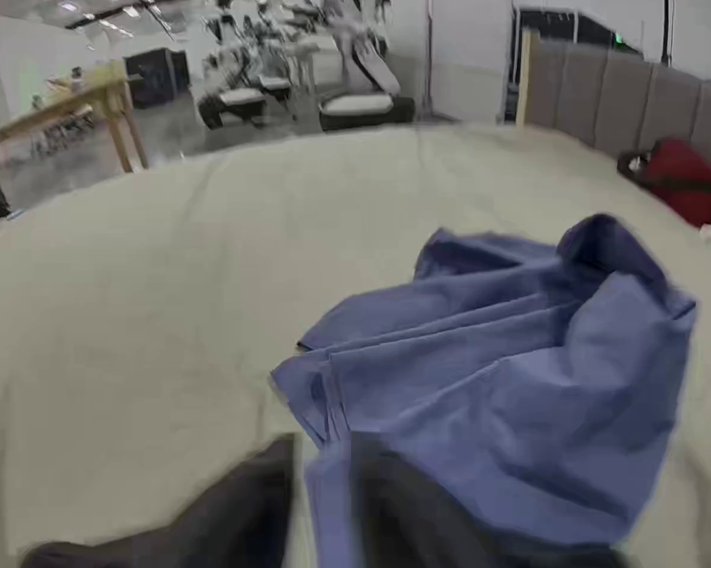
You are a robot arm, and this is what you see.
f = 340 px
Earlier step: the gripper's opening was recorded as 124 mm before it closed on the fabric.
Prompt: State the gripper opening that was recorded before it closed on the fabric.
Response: The recorded gripper opening was 124 mm.

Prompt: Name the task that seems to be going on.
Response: handling or folding a cloth

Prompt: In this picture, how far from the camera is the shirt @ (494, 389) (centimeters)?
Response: Around 21.2 cm.

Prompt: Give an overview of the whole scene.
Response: A crumpled blue cloth lies on a broad, pale surface, with dark, blurry gripper parts at the bottom edge. A grey padded panel and a red item are on the right. Behind them is a large indoor space with a wooden table and some white and black equipment.

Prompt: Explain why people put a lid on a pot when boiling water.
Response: A lid traps heat and steam, so the water boils faster and uses less energy.

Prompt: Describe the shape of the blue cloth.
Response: irregular, crumpled heap

